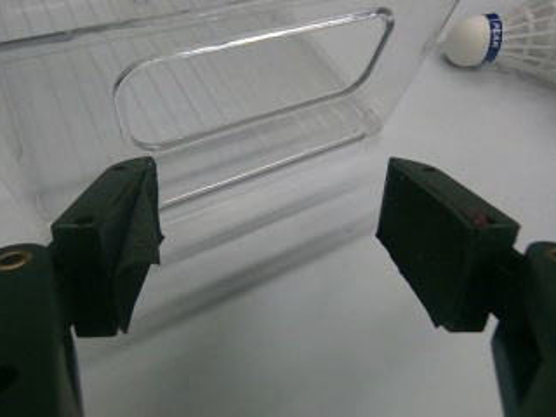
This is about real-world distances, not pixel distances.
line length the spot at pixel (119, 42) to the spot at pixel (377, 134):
14 centimeters
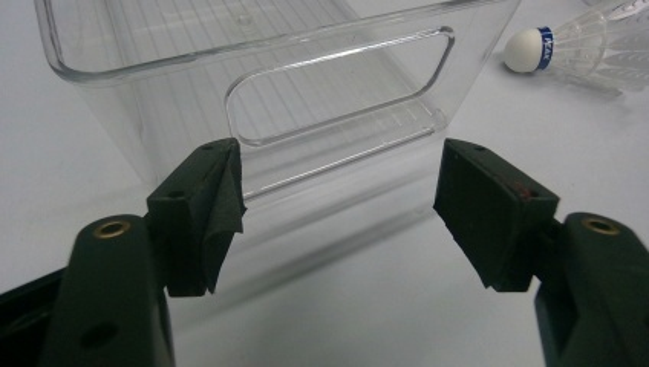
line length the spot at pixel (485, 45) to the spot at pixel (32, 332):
17 centimeters
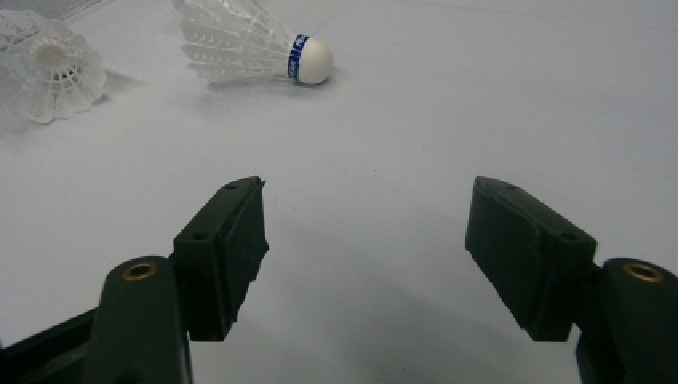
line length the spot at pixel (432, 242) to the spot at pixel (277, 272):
6 centimeters
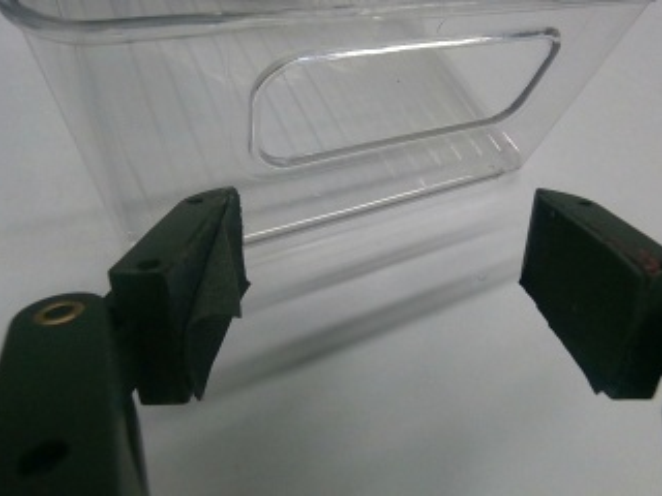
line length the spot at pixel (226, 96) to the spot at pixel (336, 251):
7 centimeters
